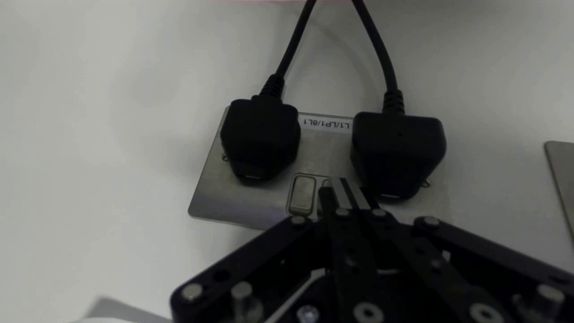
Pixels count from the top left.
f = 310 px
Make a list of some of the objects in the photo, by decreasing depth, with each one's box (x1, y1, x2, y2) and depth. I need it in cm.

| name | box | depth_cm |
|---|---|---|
| black power plug | [220, 74, 301, 180] | 17.8 |
| black power plug | [351, 90, 446, 199] | 16.2 |

